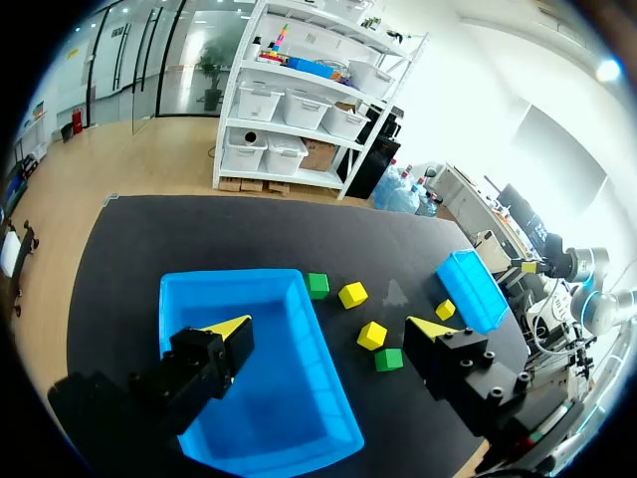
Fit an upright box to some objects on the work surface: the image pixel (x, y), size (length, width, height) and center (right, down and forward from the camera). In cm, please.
1. yellow cube: [371, 337], [3.7, 3.3, 2.9], [7.7, 14.8, 28.6] cm
2. yellow cube: [351, 295], [3.4, 3.2, 3.0], [5.4, 9.4, 32.6] cm

